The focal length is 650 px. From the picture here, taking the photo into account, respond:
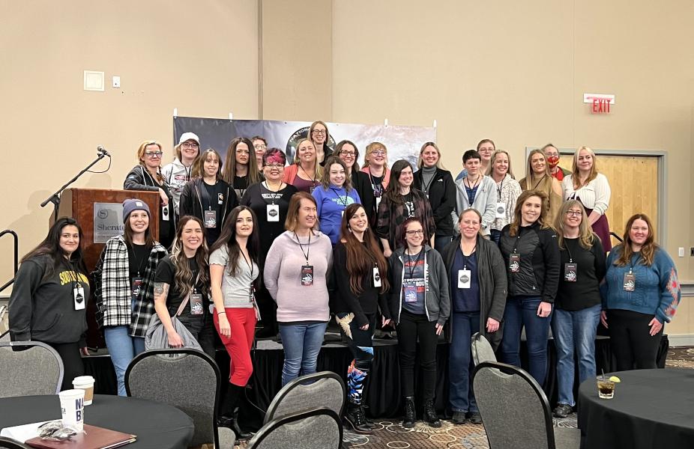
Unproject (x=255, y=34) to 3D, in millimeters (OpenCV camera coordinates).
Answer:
(-1006, -2089, 7074)

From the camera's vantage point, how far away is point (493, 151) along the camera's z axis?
5.64 metres

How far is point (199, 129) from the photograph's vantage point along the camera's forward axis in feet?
21.0

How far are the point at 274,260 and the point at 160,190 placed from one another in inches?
49.6

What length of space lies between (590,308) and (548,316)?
0.31m

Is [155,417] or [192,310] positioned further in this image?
[192,310]

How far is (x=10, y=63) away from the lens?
6375mm

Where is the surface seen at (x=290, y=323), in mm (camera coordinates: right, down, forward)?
(-361, 634, 4121)

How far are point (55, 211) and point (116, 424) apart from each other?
3324 millimetres

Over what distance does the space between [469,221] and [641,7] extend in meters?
5.21

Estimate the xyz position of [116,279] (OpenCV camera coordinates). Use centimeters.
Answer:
(-139, 33, 390)

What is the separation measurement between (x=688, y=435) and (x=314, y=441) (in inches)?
57.7

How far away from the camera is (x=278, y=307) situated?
4.14 metres

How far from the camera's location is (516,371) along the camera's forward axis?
2711 millimetres

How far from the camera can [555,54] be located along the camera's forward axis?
786 centimetres

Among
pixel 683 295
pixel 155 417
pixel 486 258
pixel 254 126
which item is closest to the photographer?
pixel 155 417

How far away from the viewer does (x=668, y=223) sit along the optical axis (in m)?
8.05

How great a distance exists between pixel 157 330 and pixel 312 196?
4.55 feet

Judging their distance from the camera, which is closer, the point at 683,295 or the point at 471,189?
the point at 471,189

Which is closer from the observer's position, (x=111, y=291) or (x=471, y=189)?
(x=111, y=291)

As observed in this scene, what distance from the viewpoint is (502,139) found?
768 cm

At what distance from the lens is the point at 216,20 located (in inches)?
274

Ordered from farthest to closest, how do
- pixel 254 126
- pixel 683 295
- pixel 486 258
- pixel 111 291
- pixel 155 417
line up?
pixel 683 295
pixel 254 126
pixel 486 258
pixel 111 291
pixel 155 417
